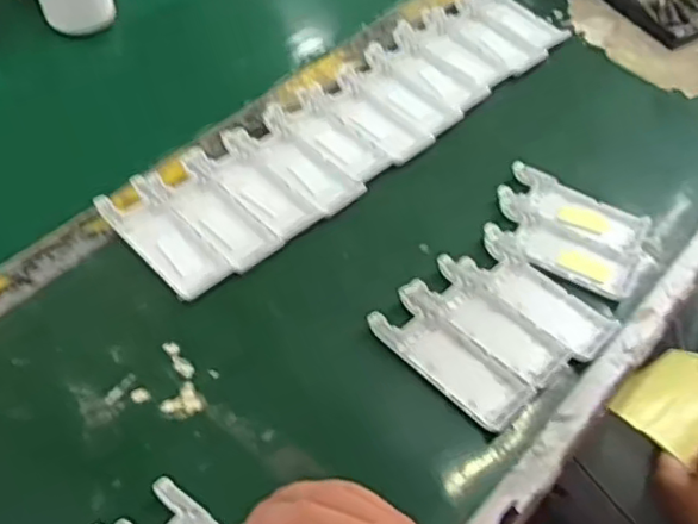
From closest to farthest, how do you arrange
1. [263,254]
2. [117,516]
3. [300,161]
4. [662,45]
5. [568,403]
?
[117,516]
[568,403]
[263,254]
[300,161]
[662,45]

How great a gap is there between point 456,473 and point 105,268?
26.2 centimetres

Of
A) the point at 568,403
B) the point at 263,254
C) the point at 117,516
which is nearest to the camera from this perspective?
the point at 117,516

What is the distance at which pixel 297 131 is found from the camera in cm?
58.3

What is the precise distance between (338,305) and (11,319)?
0.208 metres

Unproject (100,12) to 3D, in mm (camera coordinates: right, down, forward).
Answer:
(-218, -219, 654)

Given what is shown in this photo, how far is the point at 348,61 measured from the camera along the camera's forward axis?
64.3 centimetres

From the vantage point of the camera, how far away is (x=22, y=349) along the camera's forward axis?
45.9 centimetres

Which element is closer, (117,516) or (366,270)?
(117,516)

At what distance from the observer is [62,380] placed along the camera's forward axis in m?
0.449

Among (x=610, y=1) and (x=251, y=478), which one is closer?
(x=251, y=478)

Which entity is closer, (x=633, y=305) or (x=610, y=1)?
(x=633, y=305)

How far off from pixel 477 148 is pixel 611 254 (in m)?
0.133

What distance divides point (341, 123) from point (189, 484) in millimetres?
308

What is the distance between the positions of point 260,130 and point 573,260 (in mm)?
260

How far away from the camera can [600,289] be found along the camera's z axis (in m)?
0.514

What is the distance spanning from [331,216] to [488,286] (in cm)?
12.2

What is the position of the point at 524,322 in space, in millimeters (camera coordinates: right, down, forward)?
(117, 40, 495)

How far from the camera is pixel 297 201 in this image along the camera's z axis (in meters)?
0.543

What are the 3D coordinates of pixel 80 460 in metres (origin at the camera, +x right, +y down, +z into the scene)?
(-0.151, 0.112, 0.420)

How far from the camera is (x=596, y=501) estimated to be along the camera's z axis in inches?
23.62

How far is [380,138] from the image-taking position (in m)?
0.591

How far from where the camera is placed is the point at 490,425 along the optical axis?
446 millimetres
